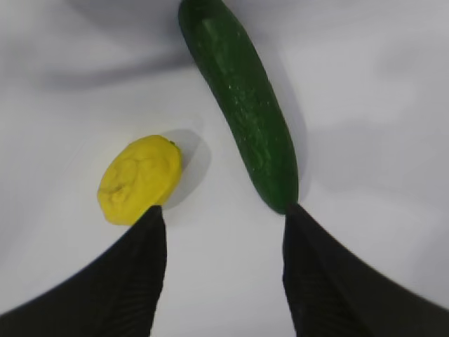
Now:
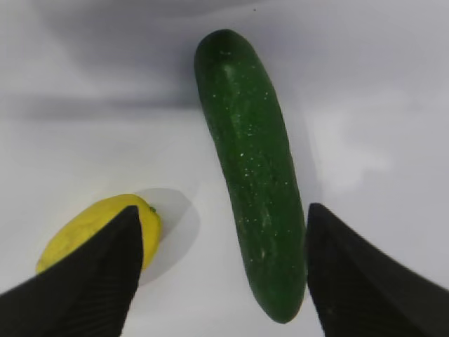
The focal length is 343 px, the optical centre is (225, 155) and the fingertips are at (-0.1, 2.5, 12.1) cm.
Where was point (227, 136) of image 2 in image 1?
[216, 75]
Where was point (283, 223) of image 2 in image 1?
[271, 133]
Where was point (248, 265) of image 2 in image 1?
[252, 174]
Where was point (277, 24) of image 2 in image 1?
out of view
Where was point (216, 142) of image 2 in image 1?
[209, 82]
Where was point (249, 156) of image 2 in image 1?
[235, 87]
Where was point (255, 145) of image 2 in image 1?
[238, 77]
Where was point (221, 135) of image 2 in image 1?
[211, 76]
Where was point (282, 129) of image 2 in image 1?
[257, 60]
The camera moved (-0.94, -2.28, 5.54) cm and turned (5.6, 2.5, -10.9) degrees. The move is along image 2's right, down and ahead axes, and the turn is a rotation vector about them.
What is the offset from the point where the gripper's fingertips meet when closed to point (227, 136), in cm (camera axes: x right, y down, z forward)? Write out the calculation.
Same point in image 1: (216, 75)
Lens distortion: small
Corrected for the turn = (216, 75) rotated by (-5.6, -2.5, 10.9) degrees = (213, 108)
Shift in y = 108 - 136 = -28 px
Pixels from centre = 108 - 155 = -47 px
Depth = (focal length × move down - pixels from centre × move ahead) / shift = (343 × (-2.28) - (-47) × 5.54) / (-28) = (-782.04 - (-260.38)) / (-28) = -521.66 / (-28) = 18.6 cm
Right of the camera = (x - centre x) × depth / focal length = (227 - 225) × 18.6 / 343 = 0.1 cm
Down from the camera = (y - centre y) × depth / focal length = (136 - 155) × 18.6 / 343 = -1.0 cm
Offset = (right, down, depth) - fingertips = (0.1, -1.0, 18.6) - (-0.1, 2.5, 12.1) = (0.2, -3.5, 6.5) cm
Is that point where the fingertips would close? no
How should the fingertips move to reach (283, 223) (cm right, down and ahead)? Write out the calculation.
Same point in image 1: (271, 133)
Lens distortion: small
Corrected for the turn = (271, 133) rotated by (-5.6, -2.5, 10.9) degrees = (256, 174)
Shift in y = 174 - 223 = -49 px
Pixels from centre = 174 - 155 = 19 px
Depth = (focal length × move down - pixels from centre × move ahead) / shift = (343 × (-2.28) - 19 × 5.54) / (-49) = (-782.04 - 105.26) / (-49) = -887.3 / (-49) = 18.1 cm
Right of the camera = (x - centre x) × depth / focal length = (283 - 225) × 18.1 / 343 = 3.1 cm
Down from the camera = (y - centre y) × depth / focal length = (223 - 155) × 18.1 / 343 = 3.6 cm
Offset = (right, down, depth) - fingertips = (3.1, 3.6, 18.1) - (-0.1, 2.5, 12.1) = (3.2, 1.1, 6.0) cm
Is that point where the fingertips would close? no
